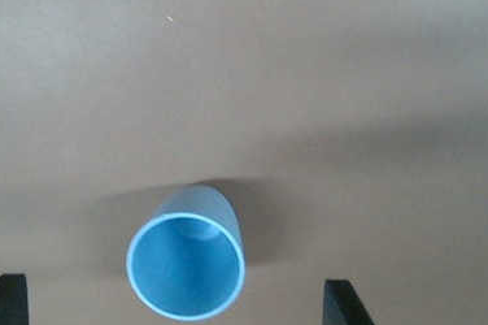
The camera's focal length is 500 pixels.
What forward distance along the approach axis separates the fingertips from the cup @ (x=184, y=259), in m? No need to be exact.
0.25

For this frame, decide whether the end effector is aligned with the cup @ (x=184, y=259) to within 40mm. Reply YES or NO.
NO

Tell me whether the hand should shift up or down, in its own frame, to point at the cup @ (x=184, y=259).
down

